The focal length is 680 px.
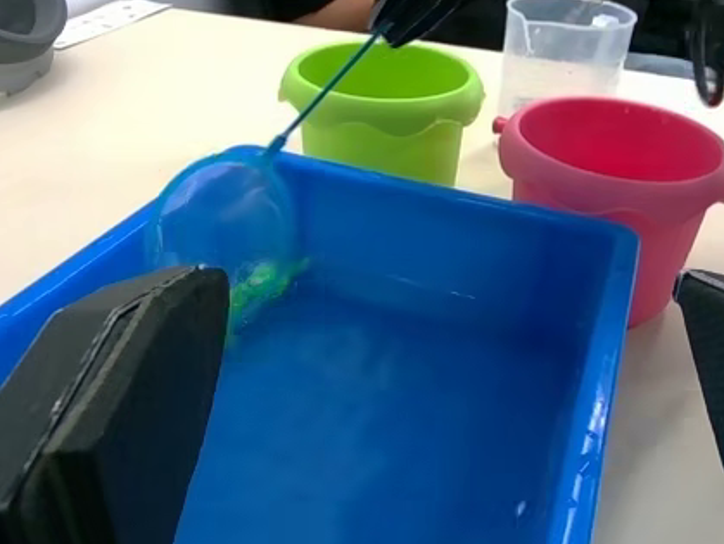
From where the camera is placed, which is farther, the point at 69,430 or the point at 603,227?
the point at 603,227

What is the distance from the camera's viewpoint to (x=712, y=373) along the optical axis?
8.4cm

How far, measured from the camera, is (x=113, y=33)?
733 mm

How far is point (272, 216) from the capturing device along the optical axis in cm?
30.1

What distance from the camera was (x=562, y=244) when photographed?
0.880 ft

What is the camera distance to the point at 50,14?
1.996 feet

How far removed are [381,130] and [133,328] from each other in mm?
256

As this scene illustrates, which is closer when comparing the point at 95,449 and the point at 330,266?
the point at 95,449

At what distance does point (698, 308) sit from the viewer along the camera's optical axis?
8.7 centimetres

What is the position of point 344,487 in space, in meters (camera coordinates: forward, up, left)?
(0.235, -0.073, 0.006)

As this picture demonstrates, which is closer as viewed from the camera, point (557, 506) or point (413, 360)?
point (557, 506)

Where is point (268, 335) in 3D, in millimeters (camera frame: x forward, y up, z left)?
(303, -27, 40)

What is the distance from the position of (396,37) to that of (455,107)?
0.039 meters

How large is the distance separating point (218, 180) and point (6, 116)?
36.6 centimetres

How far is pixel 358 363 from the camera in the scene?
287 millimetres

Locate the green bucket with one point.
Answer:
[381,107]

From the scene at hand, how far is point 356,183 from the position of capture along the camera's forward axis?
0.950 ft
